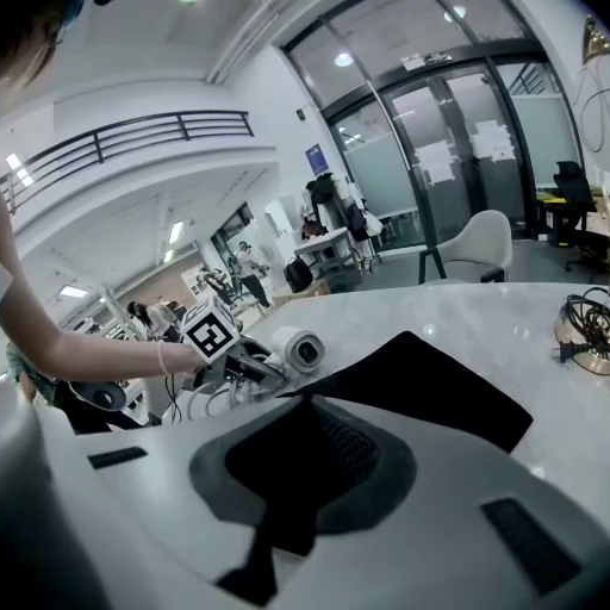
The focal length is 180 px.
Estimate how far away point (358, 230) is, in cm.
239.3
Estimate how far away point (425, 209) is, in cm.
220.2
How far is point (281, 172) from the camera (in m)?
2.814
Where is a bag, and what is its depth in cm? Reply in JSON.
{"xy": [299, 277], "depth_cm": 224.5}
